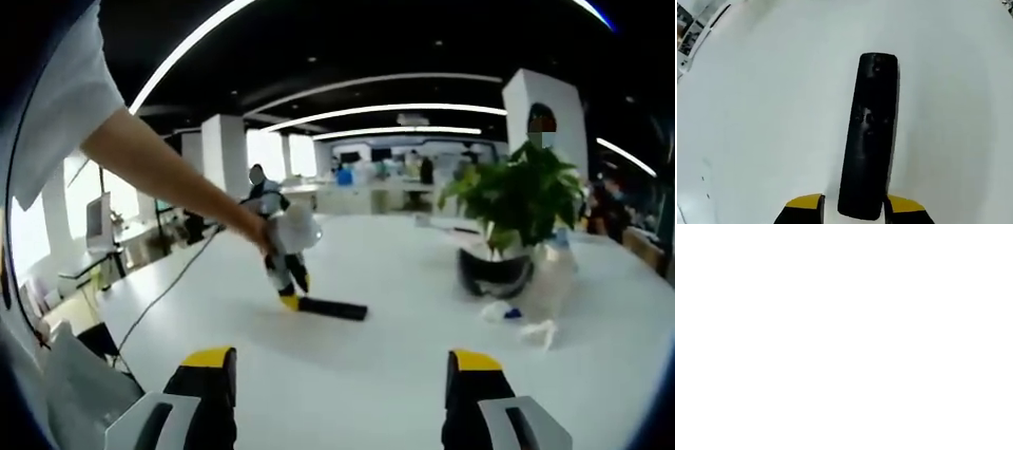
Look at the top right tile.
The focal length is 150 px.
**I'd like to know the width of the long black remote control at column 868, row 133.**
That'd be about 4.1 cm.

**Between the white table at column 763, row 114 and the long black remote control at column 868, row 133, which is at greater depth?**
The white table is the more distant one.

